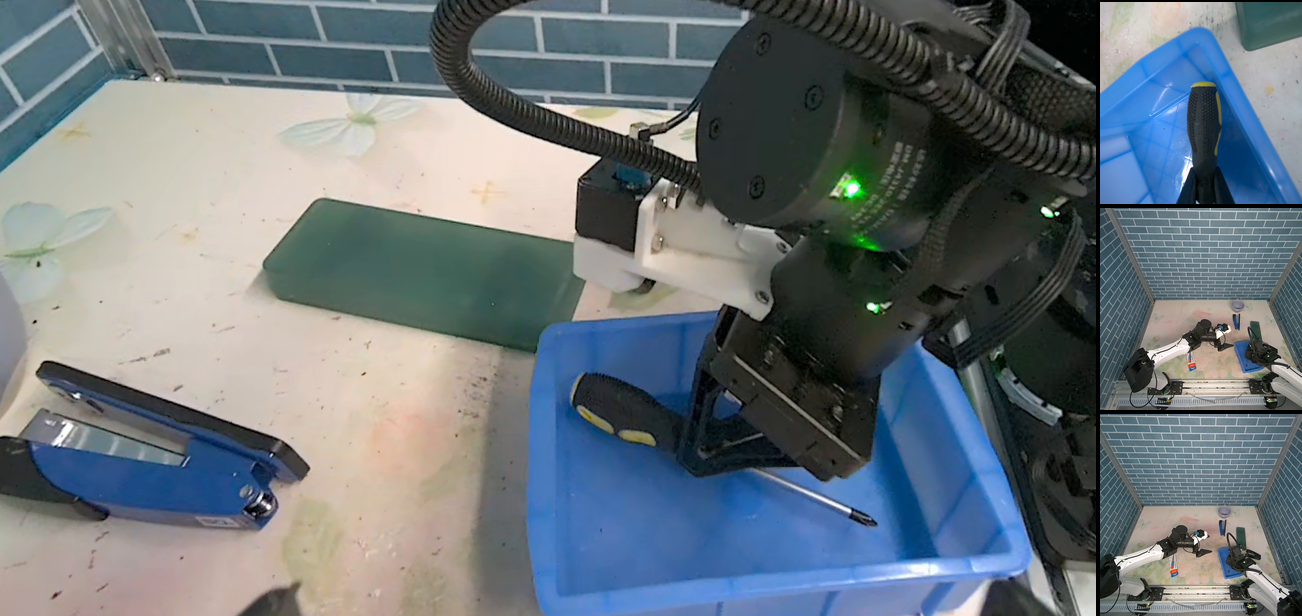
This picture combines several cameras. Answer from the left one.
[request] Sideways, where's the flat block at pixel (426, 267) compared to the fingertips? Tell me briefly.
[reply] Best guess: 5 inches left.
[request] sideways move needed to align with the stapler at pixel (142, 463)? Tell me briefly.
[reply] Probably 9 inches left.
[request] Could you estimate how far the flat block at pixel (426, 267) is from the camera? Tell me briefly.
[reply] Approximately 17 inches.
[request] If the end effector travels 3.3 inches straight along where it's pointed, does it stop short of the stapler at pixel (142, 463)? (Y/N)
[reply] Y
